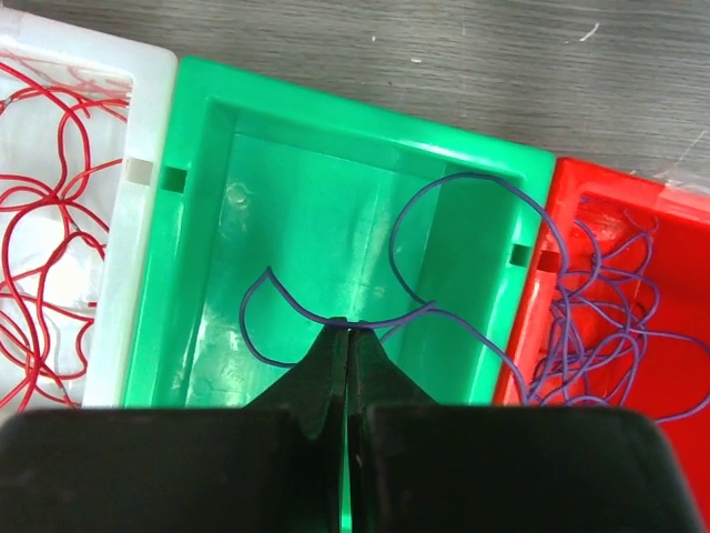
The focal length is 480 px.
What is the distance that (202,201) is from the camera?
0.162 m

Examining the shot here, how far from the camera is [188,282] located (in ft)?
0.548

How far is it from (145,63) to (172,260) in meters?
0.055

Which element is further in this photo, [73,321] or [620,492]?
[73,321]

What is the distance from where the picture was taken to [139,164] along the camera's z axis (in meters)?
0.137

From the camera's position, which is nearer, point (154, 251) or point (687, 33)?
point (154, 251)

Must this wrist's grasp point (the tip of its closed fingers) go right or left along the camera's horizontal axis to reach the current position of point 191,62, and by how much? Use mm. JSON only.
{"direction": "left", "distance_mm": 43}

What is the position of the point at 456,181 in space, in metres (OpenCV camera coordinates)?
(0.044, -0.036, 0.207)

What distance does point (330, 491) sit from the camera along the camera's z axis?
0.060 m

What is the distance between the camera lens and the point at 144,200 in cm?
13.8

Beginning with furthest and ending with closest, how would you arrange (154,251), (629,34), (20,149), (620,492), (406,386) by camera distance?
1. (629,34)
2. (20,149)
3. (154,251)
4. (406,386)
5. (620,492)

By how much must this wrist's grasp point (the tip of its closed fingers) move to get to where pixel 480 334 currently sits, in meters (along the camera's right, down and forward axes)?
(0.046, 0.004, 0.015)

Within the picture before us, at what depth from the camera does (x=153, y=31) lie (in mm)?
202

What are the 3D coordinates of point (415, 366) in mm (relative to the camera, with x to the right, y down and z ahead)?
(27, 45, 216)

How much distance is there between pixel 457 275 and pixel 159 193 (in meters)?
0.113

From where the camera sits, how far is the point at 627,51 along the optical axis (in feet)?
0.774

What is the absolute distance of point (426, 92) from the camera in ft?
0.734

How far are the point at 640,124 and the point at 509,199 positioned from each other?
134mm

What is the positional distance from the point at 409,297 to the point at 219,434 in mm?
205

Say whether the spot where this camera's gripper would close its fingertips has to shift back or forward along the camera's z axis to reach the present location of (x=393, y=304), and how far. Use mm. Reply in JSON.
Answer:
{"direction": "forward", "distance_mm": 85}

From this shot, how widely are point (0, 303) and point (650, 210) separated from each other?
26.0 cm

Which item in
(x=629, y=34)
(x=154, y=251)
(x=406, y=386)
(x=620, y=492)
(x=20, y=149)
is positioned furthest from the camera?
(x=629, y=34)

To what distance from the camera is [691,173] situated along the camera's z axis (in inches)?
9.90

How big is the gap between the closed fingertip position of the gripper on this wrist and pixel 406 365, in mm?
86

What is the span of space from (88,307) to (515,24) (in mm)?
234

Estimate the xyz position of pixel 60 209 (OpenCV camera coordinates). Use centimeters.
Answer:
(-12.4, -2.4, 20.1)
